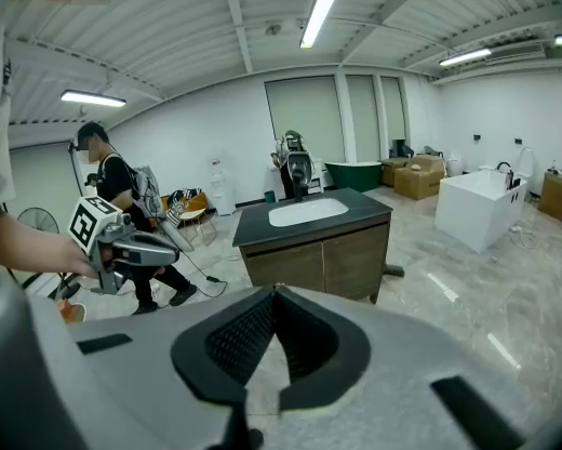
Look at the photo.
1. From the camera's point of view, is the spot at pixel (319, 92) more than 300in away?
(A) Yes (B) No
B
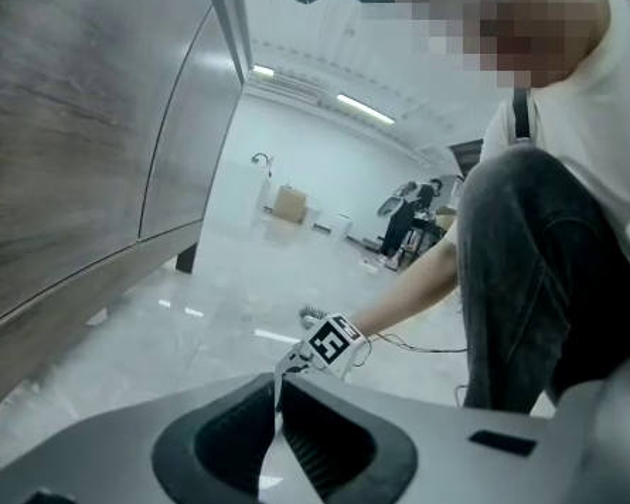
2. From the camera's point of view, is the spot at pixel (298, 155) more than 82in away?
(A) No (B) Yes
B
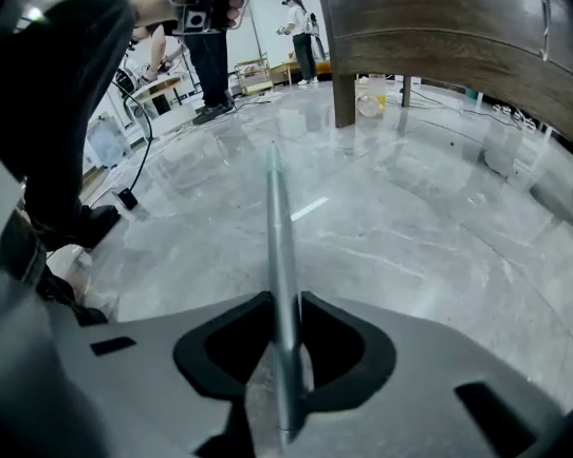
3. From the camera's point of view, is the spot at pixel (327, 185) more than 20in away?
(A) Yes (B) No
B
